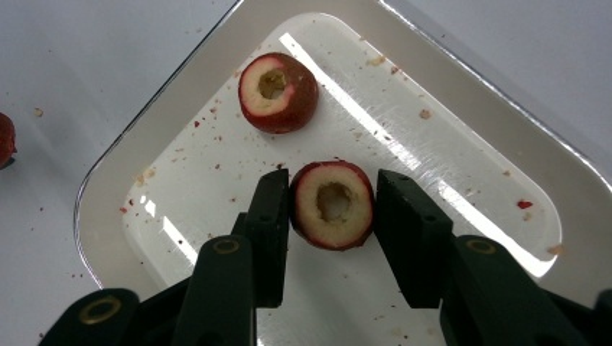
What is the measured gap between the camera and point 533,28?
109 millimetres

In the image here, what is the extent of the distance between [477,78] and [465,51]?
0.087 ft

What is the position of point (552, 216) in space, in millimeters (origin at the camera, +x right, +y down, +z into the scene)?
(79, 14, 99)

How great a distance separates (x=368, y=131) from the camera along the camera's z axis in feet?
0.39

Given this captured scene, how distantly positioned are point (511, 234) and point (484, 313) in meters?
0.06

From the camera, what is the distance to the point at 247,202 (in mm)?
127

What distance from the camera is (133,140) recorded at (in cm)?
13.0

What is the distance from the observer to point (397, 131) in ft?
0.38

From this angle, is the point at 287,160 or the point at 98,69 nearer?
the point at 287,160

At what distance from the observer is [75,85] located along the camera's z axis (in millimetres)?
162

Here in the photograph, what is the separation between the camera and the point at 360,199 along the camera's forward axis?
0.08 metres

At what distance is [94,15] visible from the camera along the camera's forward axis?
16.3 cm

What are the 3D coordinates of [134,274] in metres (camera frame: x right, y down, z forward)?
(-0.074, 0.044, 0.135)

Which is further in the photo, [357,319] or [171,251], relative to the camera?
[171,251]

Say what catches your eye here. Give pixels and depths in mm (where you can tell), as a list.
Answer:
- cored fruit ring [332,203]
- tray [461,108]: 106 mm

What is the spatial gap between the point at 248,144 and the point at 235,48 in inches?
1.60
